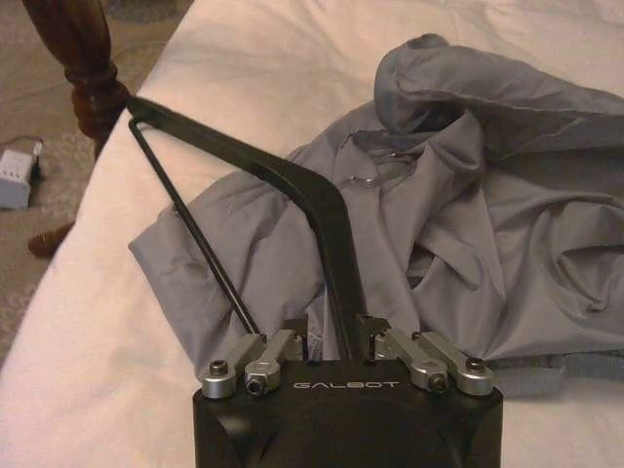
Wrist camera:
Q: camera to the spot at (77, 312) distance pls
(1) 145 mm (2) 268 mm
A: 2
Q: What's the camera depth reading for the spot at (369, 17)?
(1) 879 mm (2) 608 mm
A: 2
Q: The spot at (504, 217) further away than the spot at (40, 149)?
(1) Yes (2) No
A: 2
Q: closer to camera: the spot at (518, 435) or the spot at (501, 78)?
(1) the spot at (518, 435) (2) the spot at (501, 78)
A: 1
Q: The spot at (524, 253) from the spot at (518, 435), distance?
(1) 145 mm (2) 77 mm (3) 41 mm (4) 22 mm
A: 1
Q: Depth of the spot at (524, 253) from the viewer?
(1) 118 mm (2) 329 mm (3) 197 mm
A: 2
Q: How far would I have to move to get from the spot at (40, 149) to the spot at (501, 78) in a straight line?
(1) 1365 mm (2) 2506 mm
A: 1
